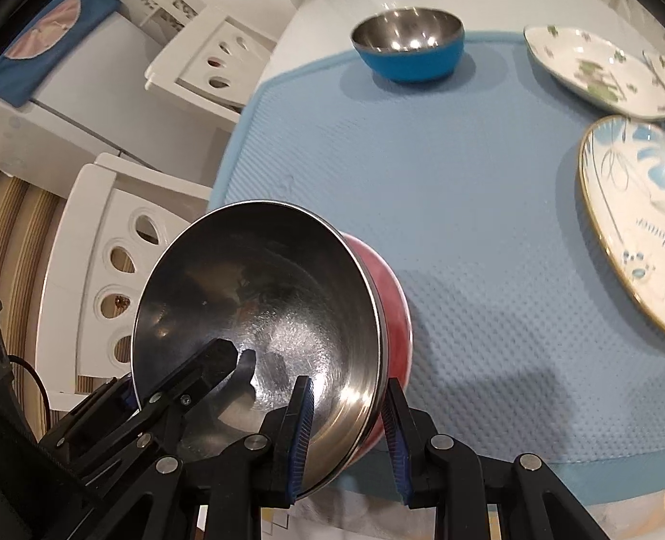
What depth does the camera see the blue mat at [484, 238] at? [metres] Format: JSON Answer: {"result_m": 0.192}
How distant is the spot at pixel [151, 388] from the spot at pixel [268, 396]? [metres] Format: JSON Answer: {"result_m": 0.063}
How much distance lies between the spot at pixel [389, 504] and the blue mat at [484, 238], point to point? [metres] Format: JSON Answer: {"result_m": 0.202}
